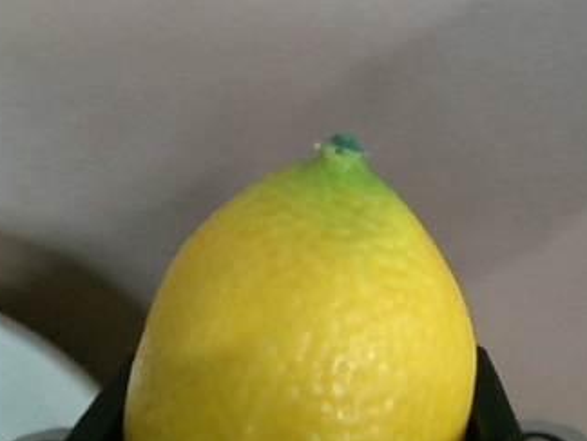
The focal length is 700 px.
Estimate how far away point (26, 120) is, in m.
0.221
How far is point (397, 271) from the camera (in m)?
0.116
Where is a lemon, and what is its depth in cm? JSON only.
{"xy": [303, 378], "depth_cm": 10.3}
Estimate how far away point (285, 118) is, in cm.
22.5
